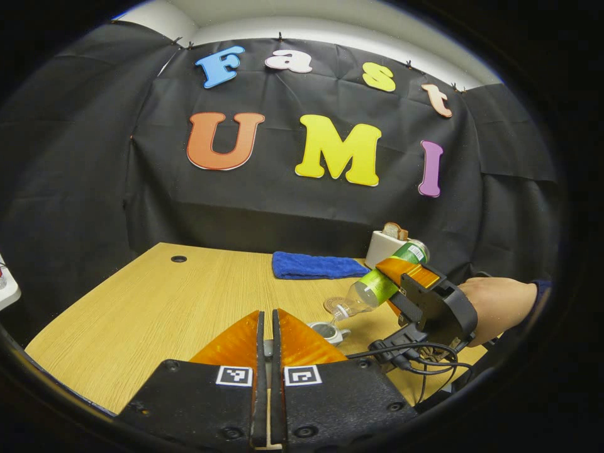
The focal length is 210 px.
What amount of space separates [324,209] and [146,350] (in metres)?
0.702

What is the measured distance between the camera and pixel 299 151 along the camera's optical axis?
70.6 cm

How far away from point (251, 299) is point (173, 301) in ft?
0.571

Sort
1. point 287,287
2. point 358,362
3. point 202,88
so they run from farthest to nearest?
point 202,88, point 287,287, point 358,362

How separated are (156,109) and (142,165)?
11.94 inches

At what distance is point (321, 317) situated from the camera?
388 millimetres

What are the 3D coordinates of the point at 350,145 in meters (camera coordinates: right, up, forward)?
(0.201, 0.358, 0.718)

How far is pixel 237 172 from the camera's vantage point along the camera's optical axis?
68.3 cm

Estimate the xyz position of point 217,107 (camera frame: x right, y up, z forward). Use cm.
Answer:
(-31.8, 56.3, 64.0)

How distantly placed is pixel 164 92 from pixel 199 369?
1.047 metres

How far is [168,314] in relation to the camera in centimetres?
28.0

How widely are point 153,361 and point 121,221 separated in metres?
0.699

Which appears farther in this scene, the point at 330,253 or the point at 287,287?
the point at 330,253

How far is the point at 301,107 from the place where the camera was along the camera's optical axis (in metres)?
0.683

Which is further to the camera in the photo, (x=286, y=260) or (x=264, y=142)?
(x=264, y=142)

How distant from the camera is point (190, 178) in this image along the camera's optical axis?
2.135 ft

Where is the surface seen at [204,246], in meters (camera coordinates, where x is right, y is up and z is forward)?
(-0.373, -0.090, 0.704)

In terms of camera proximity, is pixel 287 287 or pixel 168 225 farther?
pixel 168 225

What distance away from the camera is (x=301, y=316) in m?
0.383

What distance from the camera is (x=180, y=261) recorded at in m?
0.530

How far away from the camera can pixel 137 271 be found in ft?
1.295

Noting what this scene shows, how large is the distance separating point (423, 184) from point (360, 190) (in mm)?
311

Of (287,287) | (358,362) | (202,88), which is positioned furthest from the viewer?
(202,88)
